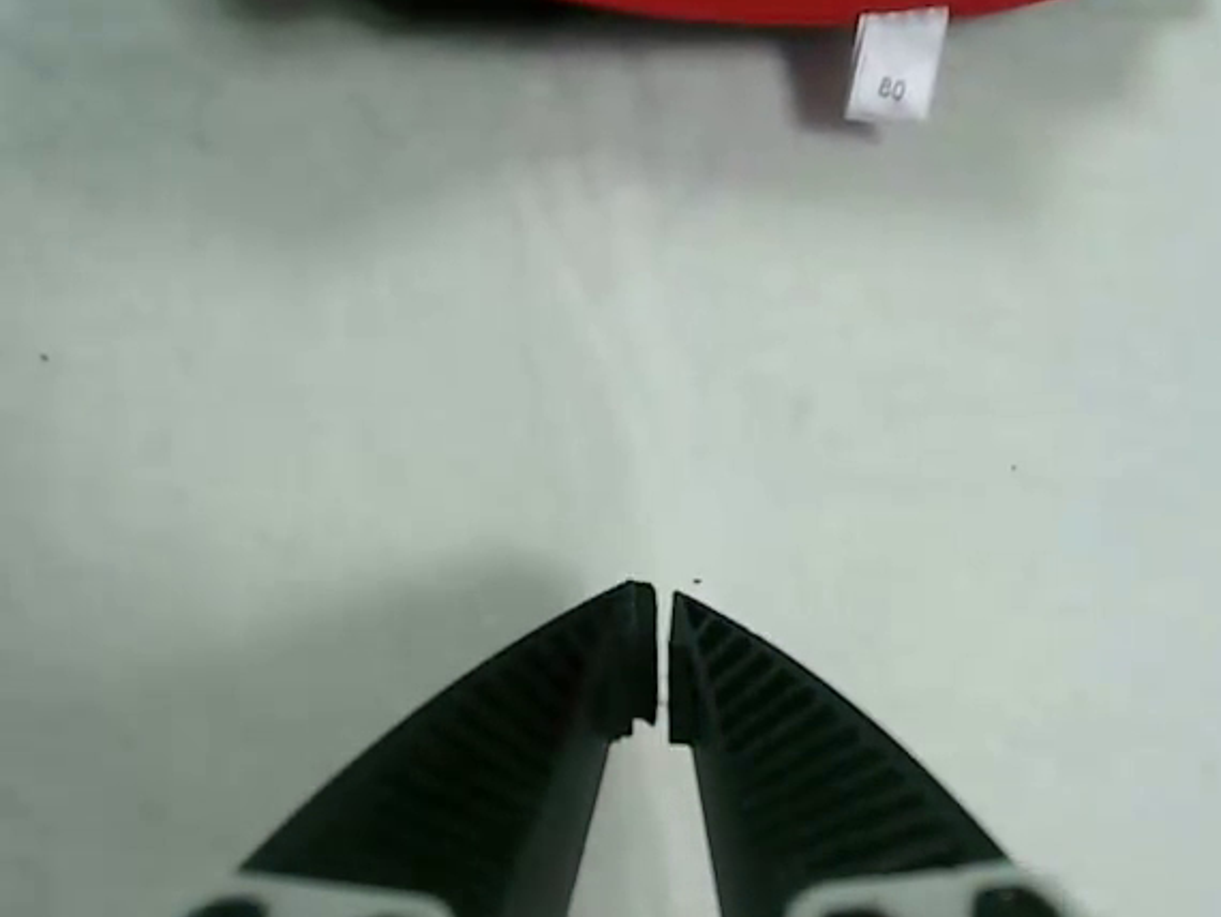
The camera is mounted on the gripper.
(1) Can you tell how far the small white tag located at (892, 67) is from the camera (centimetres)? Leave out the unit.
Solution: 15.2
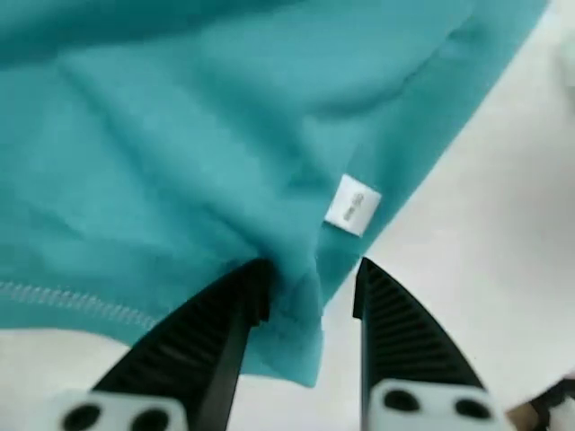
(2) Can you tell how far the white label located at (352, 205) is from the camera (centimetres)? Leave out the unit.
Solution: 12.9
